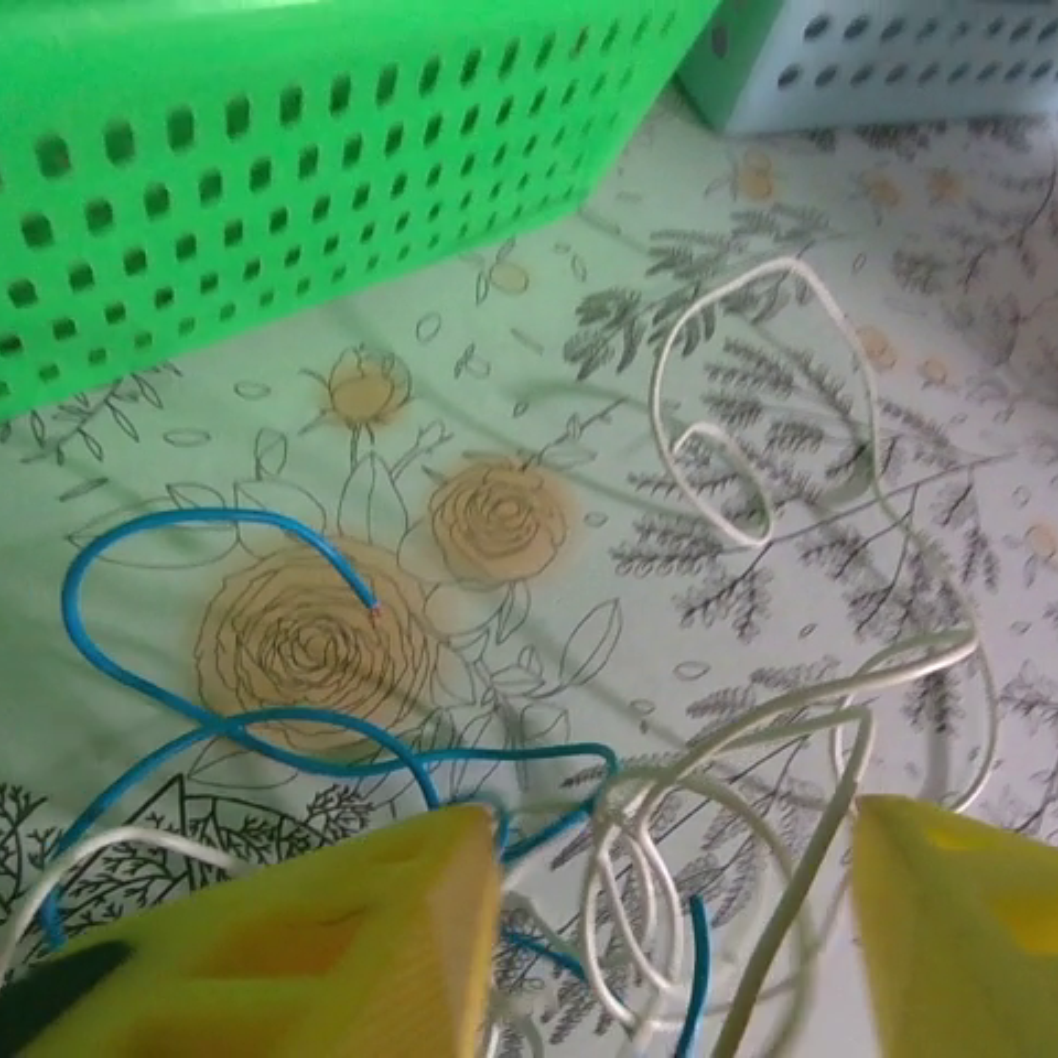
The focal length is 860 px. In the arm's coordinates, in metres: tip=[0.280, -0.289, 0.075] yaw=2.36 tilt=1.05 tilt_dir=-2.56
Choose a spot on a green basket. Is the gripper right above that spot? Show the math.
Green basket: at (278, 179)
Spot straight below the gripper: (555, 918)
Gap right in the image ≈ -0.060 m
Gap up in the image ≈ 0.090 m
Image right, in the arm's axes = (cos(yaw), sin(yaw)) = (cos(2.36), sin(2.36)) = (-0.710, 0.704)
Image up, in the arm's axes = (-sin(yaw), cos(yaw)) = (-0.704, -0.710)
Move = gap right × image right + gap up × image up = -0.060 × (-0.710, 0.704) + 0.090 × (-0.704, -0.710) = (-0.021, -0.106) m
Goal = tip + move = (0.280, -0.289) + (-0.021, -0.106) = (0.259, -0.395) m
Length of the move = √((-0.021)² + (-0.106)²) = 0.108 m
Lined up (within 0.02 m)? 0.108 ≥ 0.02, so no
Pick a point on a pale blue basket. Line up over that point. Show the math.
Pale blue basket: at (937, 54)
Spot straight below the gripper: (555, 918)
Gap right in the image ≈ 0.094 m
Gap up in the image ≈ 0.239 m
Image right, in the arm's axes = (cos(yaw), sin(yaw)) = (cos(2.36), sin(2.36)) = (-0.710, 0.704)
Image up, in the arm's axes = (-sin(yaw), cos(yaw)) = (-0.704, -0.710)
Move = gap right × image right + gap up × image up = 0.094 × (-0.710, 0.704) + 0.239 × (-0.704, -0.710) = (-0.235, -0.104) m
Goal = tip + move = (0.280, -0.289) + (-0.235, -0.104) = (0.045, -0.393) m
Length of the move = √((-0.235)² + (-0.104)²) = 0.257 m
Lined up before the move (within 0.02 m)? 0.257 ≥ 0.02, so no
